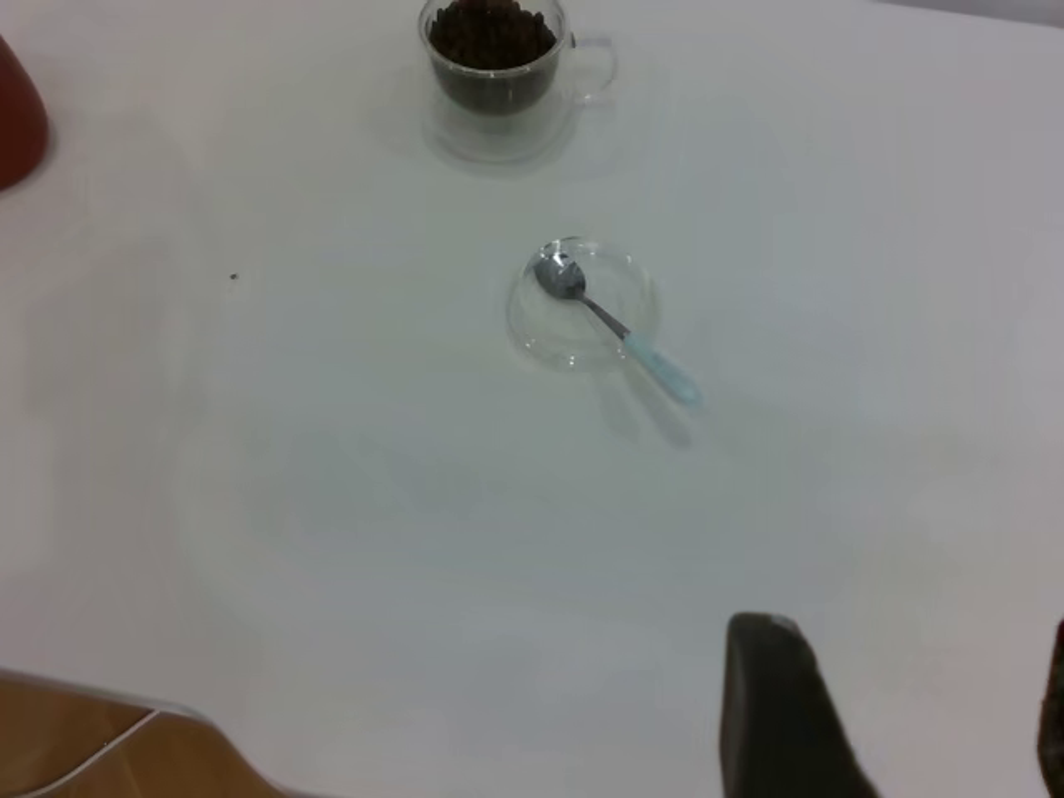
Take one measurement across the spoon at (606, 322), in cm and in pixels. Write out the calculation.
Real span ≈ 12.3 cm
Opposite edges: (542, 258), (690, 406)
Span in the image = √((690 − 542)² + (406 − 258)²) = 209 px
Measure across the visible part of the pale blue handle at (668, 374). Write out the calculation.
Real span ≈ 5.6 cm
Opposite edges: (629, 335), (699, 406)
Span in the image = √((699 − 629)² + (406 − 335)²) = 100 px
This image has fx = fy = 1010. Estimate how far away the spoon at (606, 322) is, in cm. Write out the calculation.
Depth = focal length × real span / span in the image = 1010 × 12.3 / 209 = 59.4 cm
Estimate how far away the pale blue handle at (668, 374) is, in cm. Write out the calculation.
Depth = focal length × real span / span in the image = 1010 × 5.6 / 100 = 56.6 cm
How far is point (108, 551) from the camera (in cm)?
49.5
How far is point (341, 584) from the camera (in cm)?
48.7
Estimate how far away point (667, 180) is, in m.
0.623
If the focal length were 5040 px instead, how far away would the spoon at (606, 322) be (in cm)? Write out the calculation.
Depth = focal length × real span / span in the image = 5040 × 12.3 / 209 = 296.6 cm
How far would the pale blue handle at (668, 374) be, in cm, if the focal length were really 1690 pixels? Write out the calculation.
Depth = focal length × real span / span in the image = 1690 × 5.6 / 100 = 94.6 cm
